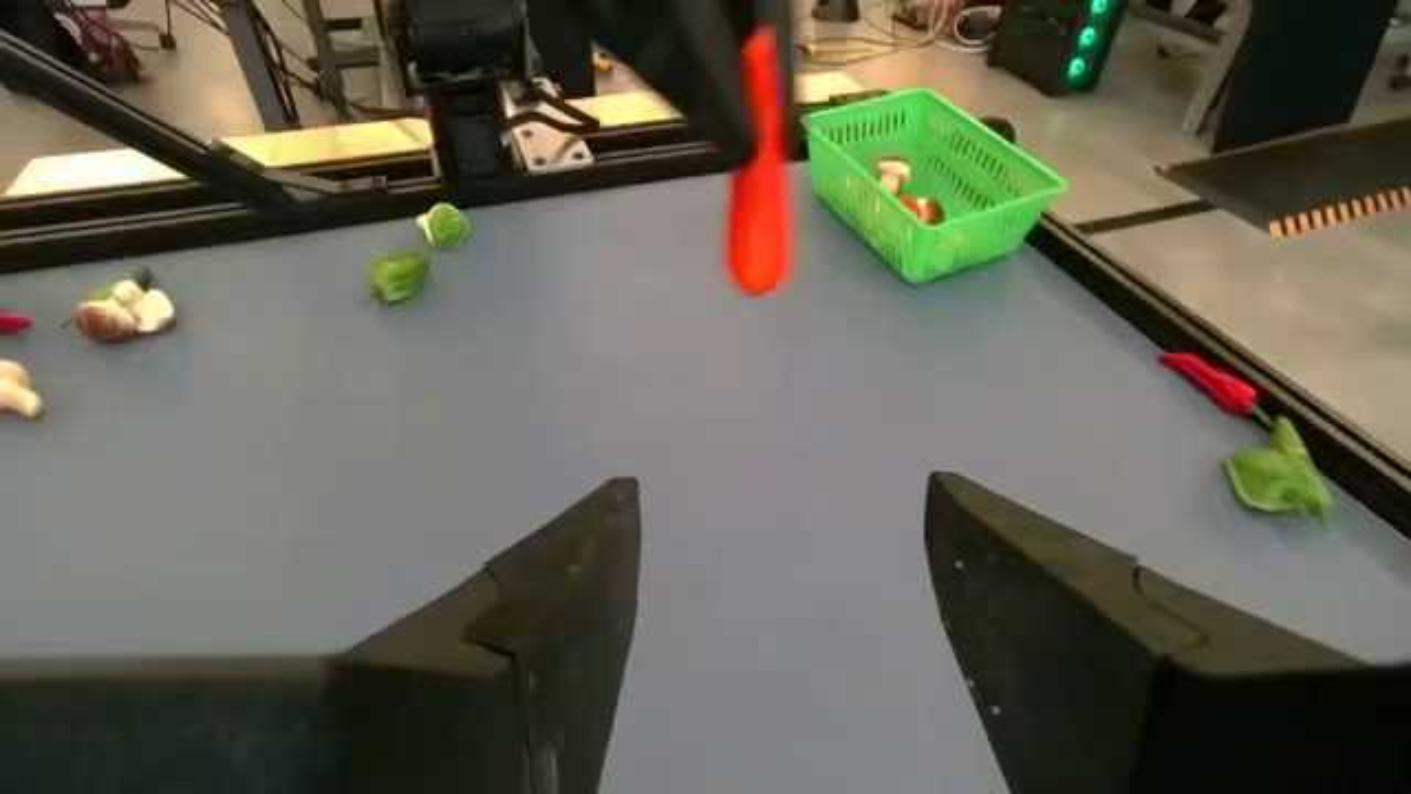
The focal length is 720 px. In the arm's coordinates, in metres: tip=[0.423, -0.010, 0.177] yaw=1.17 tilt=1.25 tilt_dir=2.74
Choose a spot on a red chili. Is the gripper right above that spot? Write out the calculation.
Red chili: at (1226, 389)
Spot straight below the gripper: below the picture
Error right in the picture ≈ 0.269 m
Error up in the picture ≈ 0.222 m
Picture right, in the arm's axes = (cos(yaw), sin(yaw)) = (cos(1.17), sin(1.17)) = (0.390, 0.921)
Picture up, in the arm's axes = (-sin(yaw), cos(yaw)) = (-0.921, 0.390)
Move = error right · picture right + error up · picture up = 0.269 · (0.390, 0.921) + 0.222 · (-0.921, 0.390) = (-0.100, 0.334) m
Goal = tip + move = (0.423, -0.010) + (-0.100, 0.334) = (0.323, 0.324) m
Length of the move = √((-0.100)² + 0.334²) = 0.349 m
Lined up (within 0.02 m)? 0.349 ≥ 0.02, so no
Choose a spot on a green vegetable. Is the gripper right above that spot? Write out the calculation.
Green vegetable: at (400, 267)
Spot straight below the gripper: below the picture
Error right in the picture ≈ -0.196 m
Error up in the picture ≈ 0.313 m
Picture right, in the arm's axes = (cos(yaw), sin(yaw)) = (cos(1.17), sin(1.17)) = (0.390, 0.921)
Picture up, in the arm's axes = (-sin(yaw), cos(yaw)) = (-0.921, 0.390)
Move = error right · picture right + error up · picture up = -0.196 · (0.390, 0.921) + 0.313 · (-0.921, 0.390) = (-0.365, -0.058) m
Goal = tip + move = (0.423, -0.010) + (-0.365, -0.058) = (0.058, -0.068) m
Length of the move = √((-0.365)² + (-0.058)²) = 0.370 m
Lined up (within 0.02 m)? 0.370 ≥ 0.02, so no
